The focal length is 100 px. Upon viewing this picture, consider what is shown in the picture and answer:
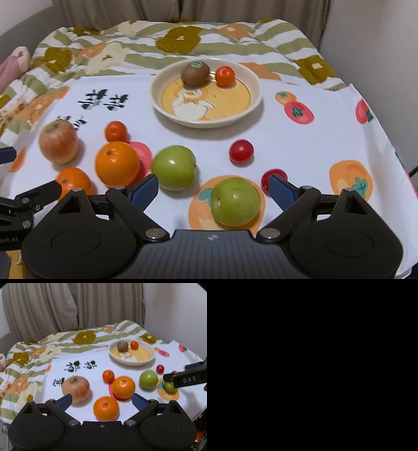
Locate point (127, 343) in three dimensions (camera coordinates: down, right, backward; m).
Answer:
(-0.125, 0.110, -0.393)

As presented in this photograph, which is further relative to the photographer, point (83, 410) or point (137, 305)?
point (137, 305)

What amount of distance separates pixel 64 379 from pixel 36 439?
0.953ft

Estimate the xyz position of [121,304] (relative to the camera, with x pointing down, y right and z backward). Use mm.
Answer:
(-988, 279, -1129)

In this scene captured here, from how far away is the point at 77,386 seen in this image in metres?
0.209

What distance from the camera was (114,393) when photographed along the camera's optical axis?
233 millimetres

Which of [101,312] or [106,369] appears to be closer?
[106,369]

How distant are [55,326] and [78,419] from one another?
53.21 inches

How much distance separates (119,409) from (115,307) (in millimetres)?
1402

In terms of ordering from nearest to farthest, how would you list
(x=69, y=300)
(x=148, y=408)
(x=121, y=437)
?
(x=121, y=437) < (x=148, y=408) < (x=69, y=300)

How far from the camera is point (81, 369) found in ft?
1.139

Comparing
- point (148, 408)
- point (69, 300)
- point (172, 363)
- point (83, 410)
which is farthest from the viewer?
point (69, 300)

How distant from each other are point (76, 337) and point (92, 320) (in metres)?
0.446

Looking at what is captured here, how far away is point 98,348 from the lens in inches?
31.13

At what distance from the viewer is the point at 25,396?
478 millimetres

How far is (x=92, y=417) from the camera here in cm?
21.0

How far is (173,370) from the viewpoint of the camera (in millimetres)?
299

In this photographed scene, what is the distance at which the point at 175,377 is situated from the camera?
0.385 feet

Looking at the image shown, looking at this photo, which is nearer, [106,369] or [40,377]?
[106,369]

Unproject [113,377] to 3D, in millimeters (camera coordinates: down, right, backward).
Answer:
(14, 32, -276)

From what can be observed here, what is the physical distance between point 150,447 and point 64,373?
347mm

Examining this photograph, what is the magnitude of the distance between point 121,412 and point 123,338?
2.589ft

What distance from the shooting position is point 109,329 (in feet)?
3.660
